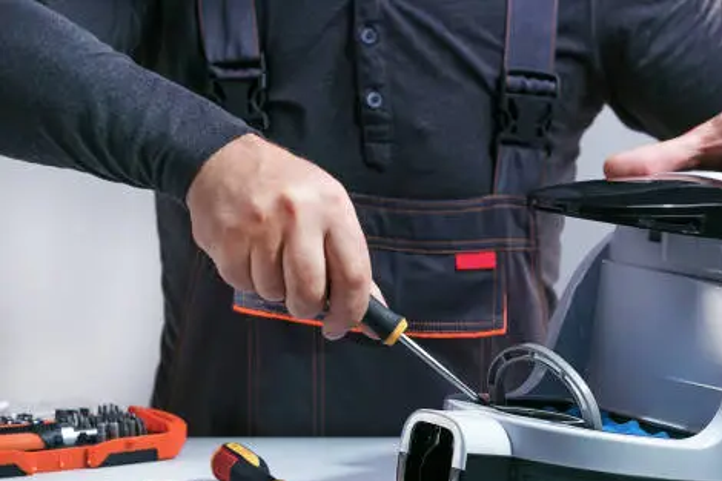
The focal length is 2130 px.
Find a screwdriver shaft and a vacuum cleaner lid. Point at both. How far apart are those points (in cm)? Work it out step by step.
Screwdriver shaft: at (440, 369), depth ≈ 148.4 cm
Vacuum cleaner lid: at (667, 205), depth ≈ 141.1 cm
Difference across the image ≈ 18.8 cm
Depth difference = 148.4 - 141.1 = 7.3 cm
Total distance = √(difference across the image² + depth difference²) = √(18.8² + 7.3²) = 20.2 cm
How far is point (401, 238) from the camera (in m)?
1.965
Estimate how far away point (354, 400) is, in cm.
197.7
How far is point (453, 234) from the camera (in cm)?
197.6
